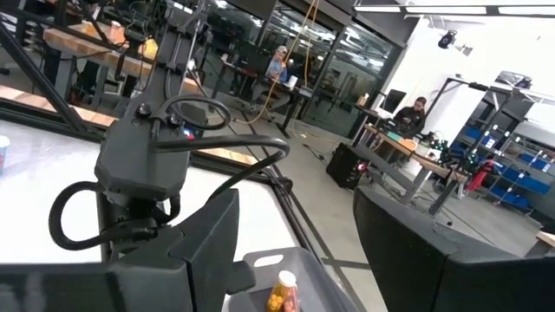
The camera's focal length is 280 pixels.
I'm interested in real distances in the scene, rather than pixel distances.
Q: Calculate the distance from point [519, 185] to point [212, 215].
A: 6.39 m
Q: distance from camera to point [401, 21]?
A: 5.04 m
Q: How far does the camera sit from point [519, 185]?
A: 4.84 m
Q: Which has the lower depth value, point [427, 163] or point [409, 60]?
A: point [427, 163]
